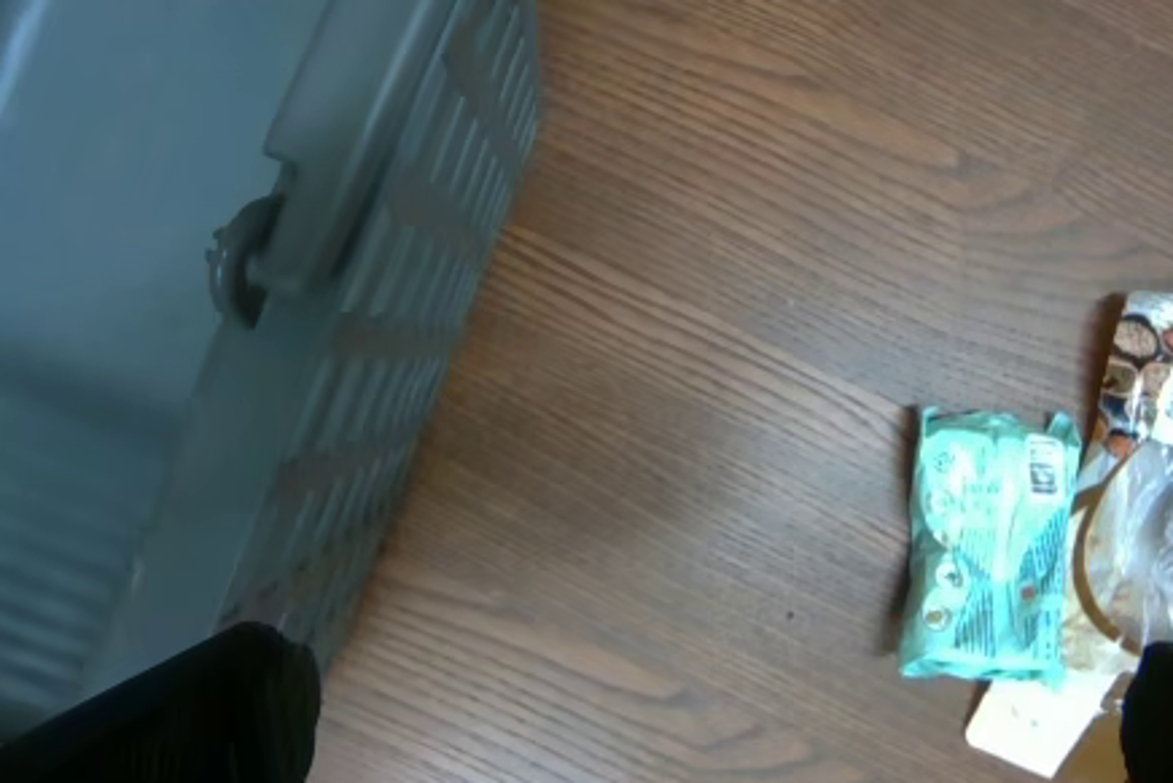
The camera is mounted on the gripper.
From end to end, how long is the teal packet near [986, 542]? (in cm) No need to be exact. About 12 centimetres
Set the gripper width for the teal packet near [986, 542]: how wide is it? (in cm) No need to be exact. About 7 centimetres
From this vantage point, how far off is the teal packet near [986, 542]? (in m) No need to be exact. About 0.39 metres
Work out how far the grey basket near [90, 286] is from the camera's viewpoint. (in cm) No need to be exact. About 37 centimetres
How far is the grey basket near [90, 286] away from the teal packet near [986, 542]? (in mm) About 407 millimetres
